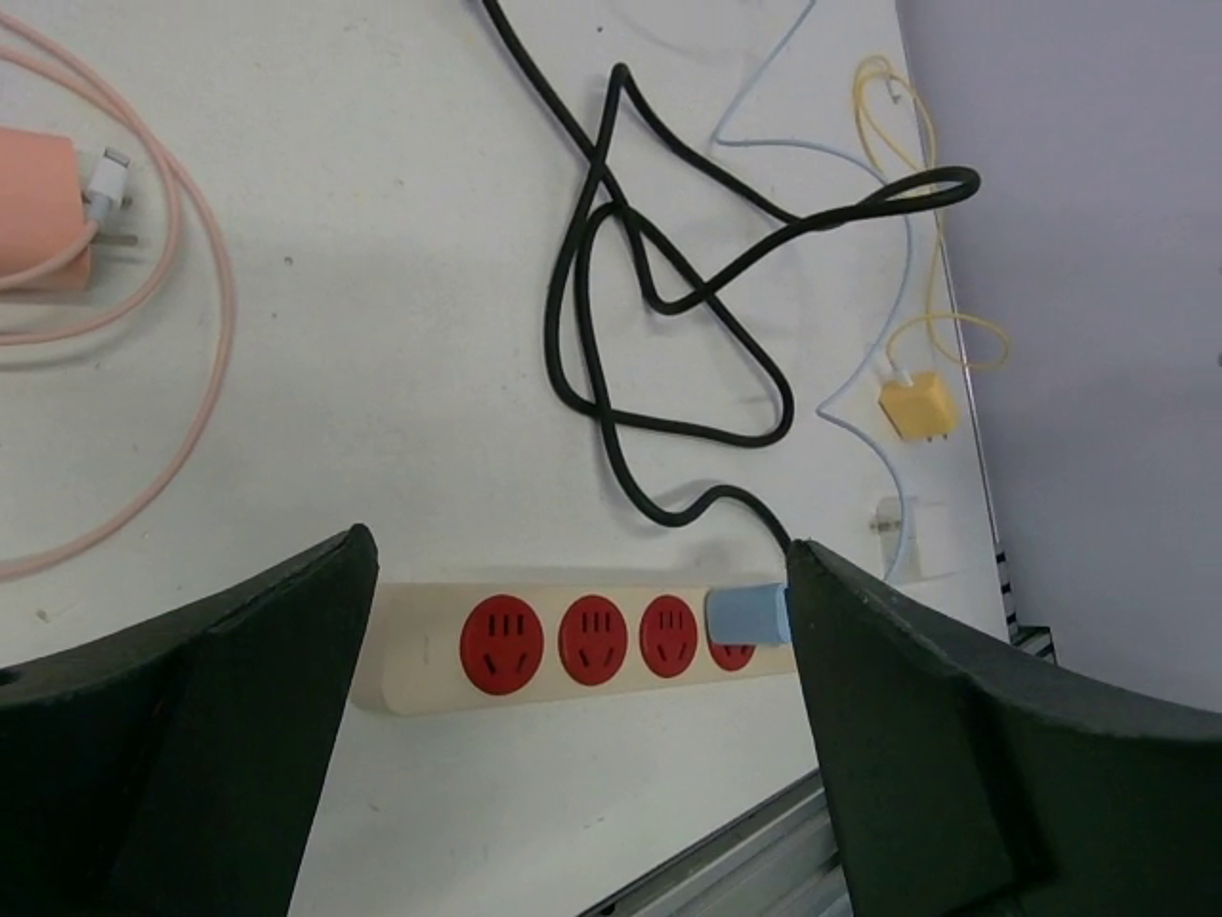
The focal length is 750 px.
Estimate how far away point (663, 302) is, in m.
0.395
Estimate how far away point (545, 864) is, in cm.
31.6
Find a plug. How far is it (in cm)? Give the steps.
Location: (923, 411)
Edges: (905, 378), (934, 436)
Apparent size = √((934 − 905)² + (436 − 378)²) = 65 px
Actual size ≈ 5.0 cm
Depth = focal length × actual size ÷ apparent size = 750 × 5.0 ÷ 65 = 57.7 cm
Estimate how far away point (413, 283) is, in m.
0.312
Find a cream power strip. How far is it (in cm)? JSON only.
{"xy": [447, 644], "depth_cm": 26.9}
